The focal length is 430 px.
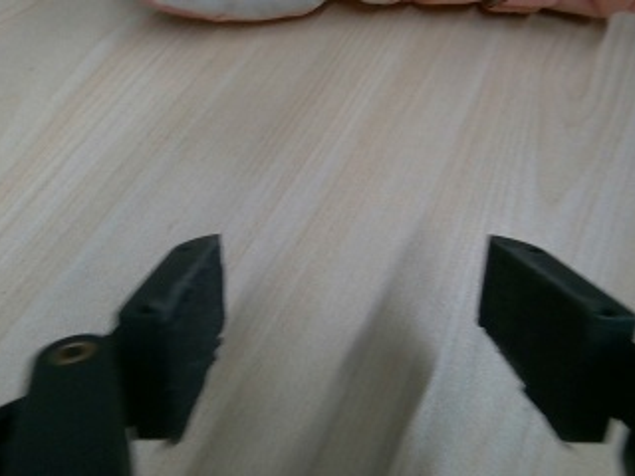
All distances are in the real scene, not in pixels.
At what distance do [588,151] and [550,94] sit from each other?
2.7 centimetres

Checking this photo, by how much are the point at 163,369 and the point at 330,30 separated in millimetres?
143

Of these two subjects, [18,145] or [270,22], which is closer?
[18,145]

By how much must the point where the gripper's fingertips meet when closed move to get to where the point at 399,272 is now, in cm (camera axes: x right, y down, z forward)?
(1.4, 0.4, 1.4)

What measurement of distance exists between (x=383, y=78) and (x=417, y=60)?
0.058 feet

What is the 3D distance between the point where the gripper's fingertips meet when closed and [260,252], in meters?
0.028

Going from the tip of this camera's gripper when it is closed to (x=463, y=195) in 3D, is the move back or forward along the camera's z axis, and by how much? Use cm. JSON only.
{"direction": "forward", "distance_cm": 2.8}

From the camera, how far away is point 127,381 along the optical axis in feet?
0.210

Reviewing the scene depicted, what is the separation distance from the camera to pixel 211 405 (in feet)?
0.345

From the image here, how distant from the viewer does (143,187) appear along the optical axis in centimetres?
12.6

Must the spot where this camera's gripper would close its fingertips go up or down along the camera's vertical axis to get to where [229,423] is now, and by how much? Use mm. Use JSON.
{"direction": "down", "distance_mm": 39}

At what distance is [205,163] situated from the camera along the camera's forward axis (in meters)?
0.132

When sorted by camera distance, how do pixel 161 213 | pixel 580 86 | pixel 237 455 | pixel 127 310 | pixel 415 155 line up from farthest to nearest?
pixel 580 86 → pixel 415 155 → pixel 161 213 → pixel 237 455 → pixel 127 310

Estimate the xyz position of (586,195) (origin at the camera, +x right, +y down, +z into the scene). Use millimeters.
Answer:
(92, -15, 148)

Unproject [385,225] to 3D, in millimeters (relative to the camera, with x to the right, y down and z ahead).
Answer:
(21, -4, 132)

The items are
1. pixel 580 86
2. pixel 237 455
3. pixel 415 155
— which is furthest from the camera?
pixel 580 86

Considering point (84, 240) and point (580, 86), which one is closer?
point (84, 240)

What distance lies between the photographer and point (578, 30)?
184 millimetres

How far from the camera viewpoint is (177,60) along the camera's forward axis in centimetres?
14.7

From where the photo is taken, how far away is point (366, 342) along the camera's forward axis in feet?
0.383

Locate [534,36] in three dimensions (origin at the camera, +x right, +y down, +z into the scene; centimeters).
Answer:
(9.1, -8.4, 17.8)

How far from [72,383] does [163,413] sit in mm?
16

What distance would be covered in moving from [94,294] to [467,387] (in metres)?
0.102

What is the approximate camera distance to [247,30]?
6.19 inches

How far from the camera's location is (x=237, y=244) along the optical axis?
123 millimetres

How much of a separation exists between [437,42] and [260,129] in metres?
0.083

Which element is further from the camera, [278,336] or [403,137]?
[403,137]
